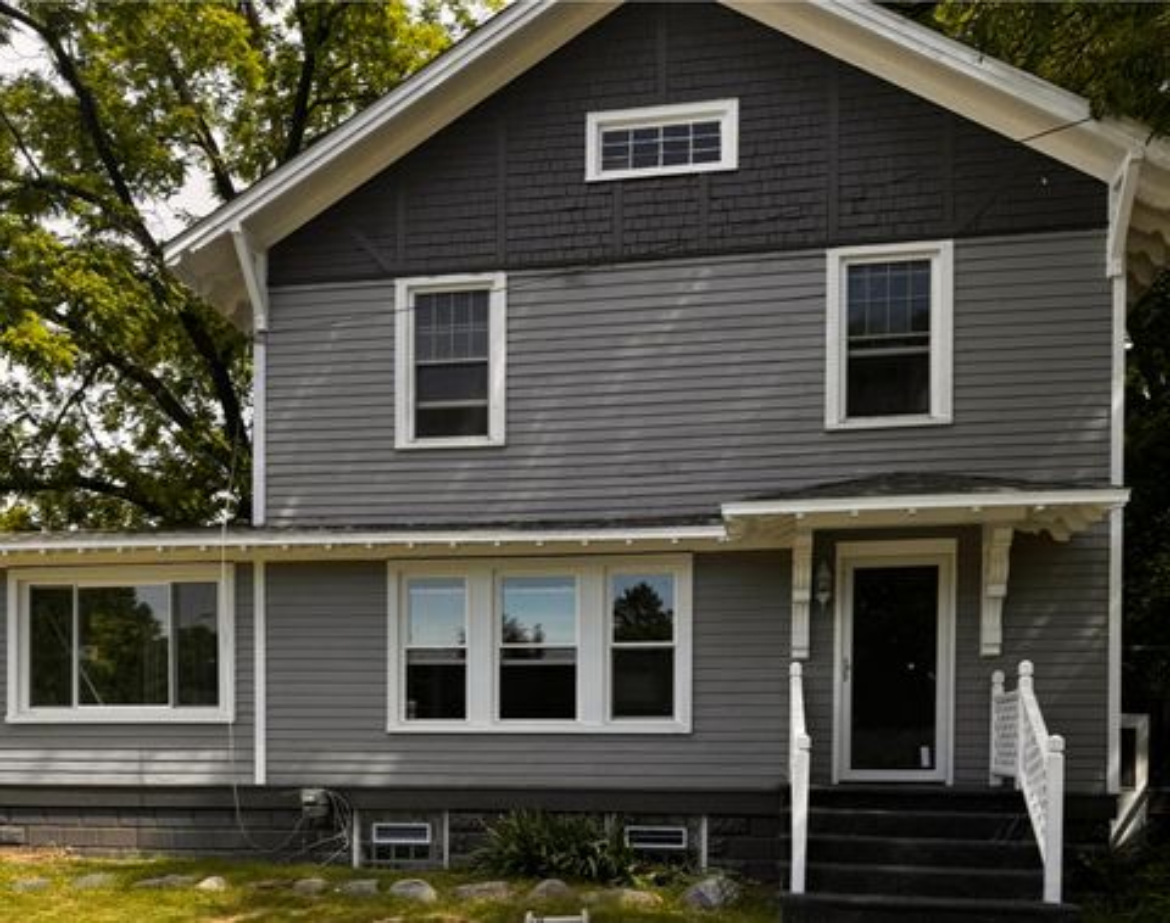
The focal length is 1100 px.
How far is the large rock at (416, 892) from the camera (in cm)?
882.0
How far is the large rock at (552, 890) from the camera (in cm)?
859.4
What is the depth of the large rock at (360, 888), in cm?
899.2
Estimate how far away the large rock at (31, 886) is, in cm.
910.9
